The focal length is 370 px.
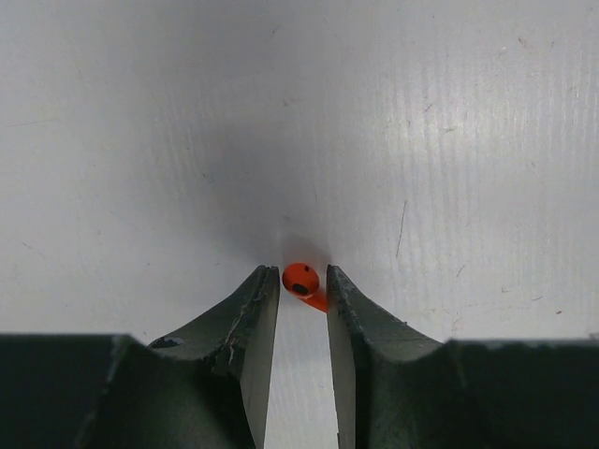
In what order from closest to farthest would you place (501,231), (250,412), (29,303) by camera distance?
(250,412)
(501,231)
(29,303)

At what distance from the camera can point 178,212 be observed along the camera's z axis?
15.0 cm

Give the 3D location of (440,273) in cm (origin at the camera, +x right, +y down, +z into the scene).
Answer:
(5.8, 1.9, 15.1)

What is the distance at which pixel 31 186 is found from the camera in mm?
151

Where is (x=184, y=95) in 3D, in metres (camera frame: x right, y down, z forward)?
(-0.042, -0.049, 0.135)

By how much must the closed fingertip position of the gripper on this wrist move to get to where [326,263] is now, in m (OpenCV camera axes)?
(0.011, -0.003, 0.003)

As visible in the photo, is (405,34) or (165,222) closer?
(405,34)

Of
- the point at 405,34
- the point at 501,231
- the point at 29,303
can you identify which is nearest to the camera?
the point at 405,34

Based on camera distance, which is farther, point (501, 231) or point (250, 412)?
point (501, 231)

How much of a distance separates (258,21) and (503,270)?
13.3cm

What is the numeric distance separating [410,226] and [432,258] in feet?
0.06

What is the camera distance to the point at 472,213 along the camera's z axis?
14.2 centimetres

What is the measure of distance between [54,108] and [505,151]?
17.1 cm

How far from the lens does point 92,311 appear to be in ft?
0.55

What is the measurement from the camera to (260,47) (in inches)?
5.02

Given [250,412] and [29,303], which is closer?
[250,412]

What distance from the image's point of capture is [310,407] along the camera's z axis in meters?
0.18

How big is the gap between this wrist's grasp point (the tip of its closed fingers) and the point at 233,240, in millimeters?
31

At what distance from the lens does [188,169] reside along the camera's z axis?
0.14 m

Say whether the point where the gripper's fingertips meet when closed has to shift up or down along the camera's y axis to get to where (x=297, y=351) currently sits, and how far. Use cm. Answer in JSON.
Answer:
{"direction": "down", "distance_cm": 3.8}

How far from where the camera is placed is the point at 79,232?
0.16 meters

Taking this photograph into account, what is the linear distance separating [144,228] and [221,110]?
0.195 ft

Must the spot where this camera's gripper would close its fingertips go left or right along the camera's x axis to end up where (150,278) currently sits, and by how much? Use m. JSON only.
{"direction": "left", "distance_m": 0.066}

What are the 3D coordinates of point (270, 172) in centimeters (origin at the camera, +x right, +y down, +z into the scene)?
(-1.1, -2.1, 14.2)

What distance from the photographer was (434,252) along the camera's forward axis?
5.83 inches

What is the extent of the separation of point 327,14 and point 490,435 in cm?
12.9

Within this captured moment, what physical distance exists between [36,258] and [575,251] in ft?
0.74
